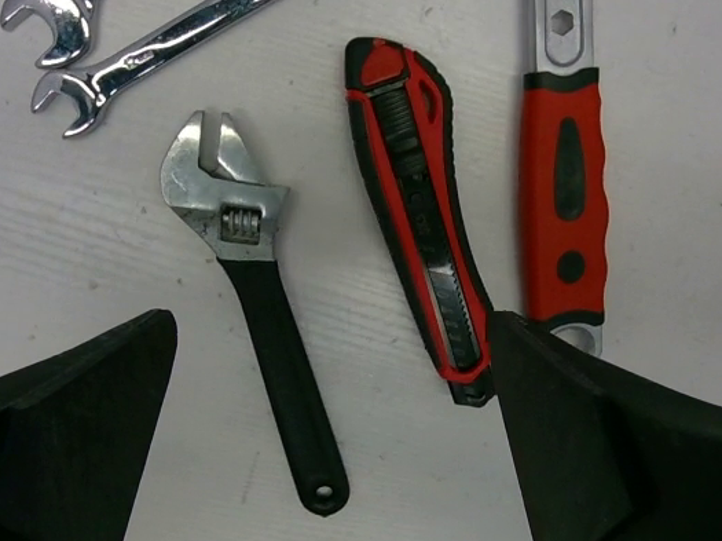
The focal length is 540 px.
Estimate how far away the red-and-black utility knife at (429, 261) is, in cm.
22.4
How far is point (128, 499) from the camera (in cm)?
12.0
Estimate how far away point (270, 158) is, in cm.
21.7
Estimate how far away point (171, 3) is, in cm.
20.0
